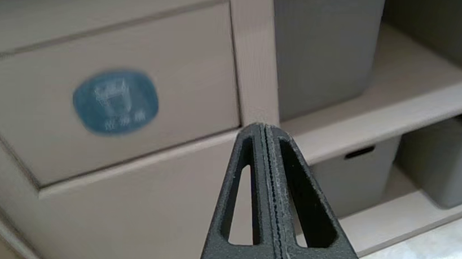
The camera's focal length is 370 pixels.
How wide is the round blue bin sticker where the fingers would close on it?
99 millimetres
